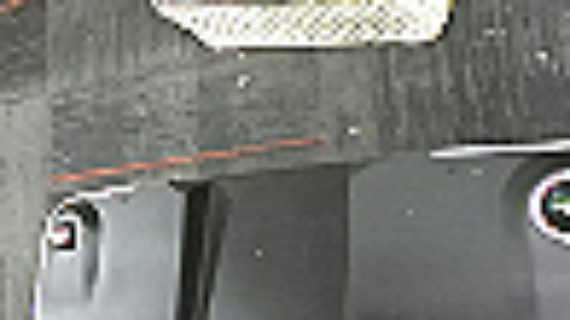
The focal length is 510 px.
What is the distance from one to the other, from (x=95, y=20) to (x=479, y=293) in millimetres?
913

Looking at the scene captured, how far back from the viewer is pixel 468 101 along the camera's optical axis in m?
0.73

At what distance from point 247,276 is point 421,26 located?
40.6 centimetres

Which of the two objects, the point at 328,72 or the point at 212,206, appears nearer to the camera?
the point at 212,206

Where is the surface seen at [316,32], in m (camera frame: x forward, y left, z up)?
(0.771, -0.044, 0.188)

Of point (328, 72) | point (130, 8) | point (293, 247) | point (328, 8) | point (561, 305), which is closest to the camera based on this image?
point (561, 305)

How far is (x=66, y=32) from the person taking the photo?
3.515 feet

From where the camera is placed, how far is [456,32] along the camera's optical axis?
0.75 m

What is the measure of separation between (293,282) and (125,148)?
0.56 metres

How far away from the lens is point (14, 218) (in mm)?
1054

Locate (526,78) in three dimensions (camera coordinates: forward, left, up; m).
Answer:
(0.709, -0.305, 0.104)

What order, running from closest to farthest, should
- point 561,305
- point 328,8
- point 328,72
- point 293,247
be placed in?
point 561,305, point 293,247, point 328,8, point 328,72

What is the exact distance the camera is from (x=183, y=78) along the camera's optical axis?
0.93 meters

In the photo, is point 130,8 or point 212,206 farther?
point 130,8

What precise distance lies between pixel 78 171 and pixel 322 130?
1.711 ft

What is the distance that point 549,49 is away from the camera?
0.70 metres

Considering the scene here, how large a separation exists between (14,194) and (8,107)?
212 millimetres

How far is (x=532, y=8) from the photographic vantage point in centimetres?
72.0

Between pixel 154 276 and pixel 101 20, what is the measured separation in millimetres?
679

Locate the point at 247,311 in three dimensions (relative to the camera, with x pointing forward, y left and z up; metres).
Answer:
(0.546, 0.041, -0.164)

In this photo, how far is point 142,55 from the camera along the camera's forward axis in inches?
38.32

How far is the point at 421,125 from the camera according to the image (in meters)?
0.75

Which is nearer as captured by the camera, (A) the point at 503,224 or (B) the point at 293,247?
(A) the point at 503,224
